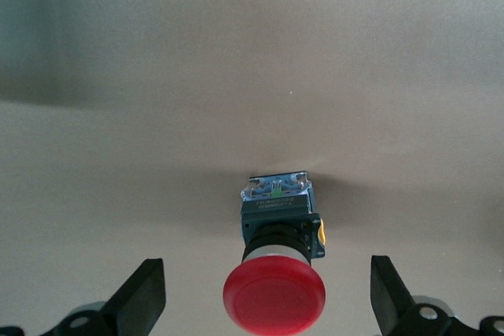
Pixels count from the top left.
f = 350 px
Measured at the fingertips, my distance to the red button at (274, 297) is 0.039m.
